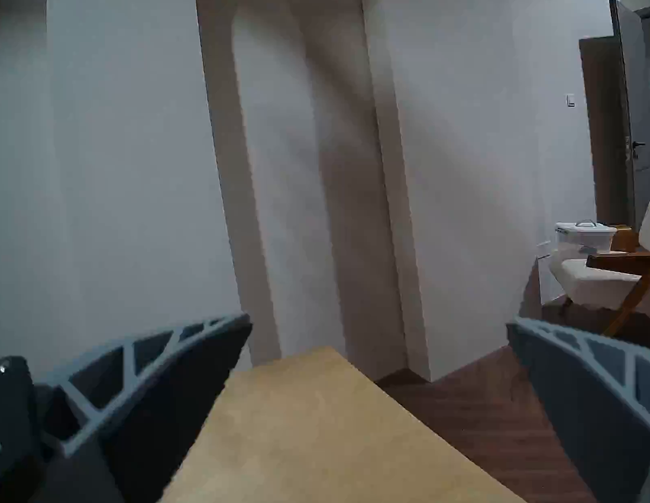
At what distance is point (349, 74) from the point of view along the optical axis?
1.748 meters

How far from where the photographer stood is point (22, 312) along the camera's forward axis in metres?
1.351

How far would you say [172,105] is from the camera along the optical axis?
1305 millimetres

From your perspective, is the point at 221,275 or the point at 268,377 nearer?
the point at 268,377

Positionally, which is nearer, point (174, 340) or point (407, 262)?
point (174, 340)

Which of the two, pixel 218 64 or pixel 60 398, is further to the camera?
pixel 218 64

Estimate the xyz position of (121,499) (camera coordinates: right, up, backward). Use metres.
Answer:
(-0.038, -0.047, -0.071)

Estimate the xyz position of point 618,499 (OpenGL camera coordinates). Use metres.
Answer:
(0.055, -0.050, -0.064)

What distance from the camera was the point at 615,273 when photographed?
165.0 cm

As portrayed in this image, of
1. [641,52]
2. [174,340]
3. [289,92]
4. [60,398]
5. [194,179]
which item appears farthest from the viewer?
[641,52]

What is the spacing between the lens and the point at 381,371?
6.533 ft

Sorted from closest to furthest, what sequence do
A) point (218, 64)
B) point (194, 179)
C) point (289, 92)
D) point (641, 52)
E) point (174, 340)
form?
point (174, 340) → point (194, 179) → point (218, 64) → point (289, 92) → point (641, 52)

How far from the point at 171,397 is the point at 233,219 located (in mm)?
1580

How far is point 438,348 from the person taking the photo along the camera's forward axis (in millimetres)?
1876

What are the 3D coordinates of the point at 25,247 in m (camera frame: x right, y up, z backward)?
(-1.046, 0.001, -1.335)

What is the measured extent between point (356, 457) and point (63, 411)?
40.5cm

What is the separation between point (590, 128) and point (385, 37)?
194.3cm

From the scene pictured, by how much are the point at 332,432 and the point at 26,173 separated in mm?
1419

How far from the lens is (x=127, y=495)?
7.3 cm

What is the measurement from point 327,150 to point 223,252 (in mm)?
664

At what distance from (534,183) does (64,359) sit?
2.349 meters

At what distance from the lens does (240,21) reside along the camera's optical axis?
1.532 metres

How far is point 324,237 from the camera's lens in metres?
1.789
